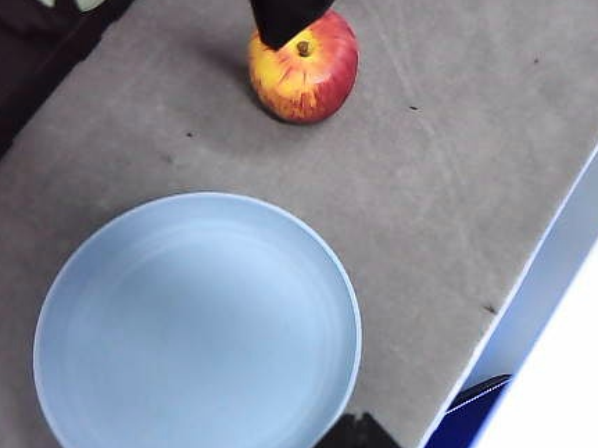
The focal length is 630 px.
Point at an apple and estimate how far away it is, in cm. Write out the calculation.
Position in the image: (304, 81)
Opposite edges: (252, 86), (357, 56)
Span in pixels = √((357 − 252)² + (86 − 56)²) = 109 px
True span ≈ 7.5 cm
Distance = focal length × true span ÷ span in pixels = 630 × 7.5 ÷ 109 = 43.3 cm
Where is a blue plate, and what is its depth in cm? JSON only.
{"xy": [199, 334], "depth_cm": 41.1}
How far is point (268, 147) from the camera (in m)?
0.46
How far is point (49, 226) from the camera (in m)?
0.44
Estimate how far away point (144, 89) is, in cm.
46.8
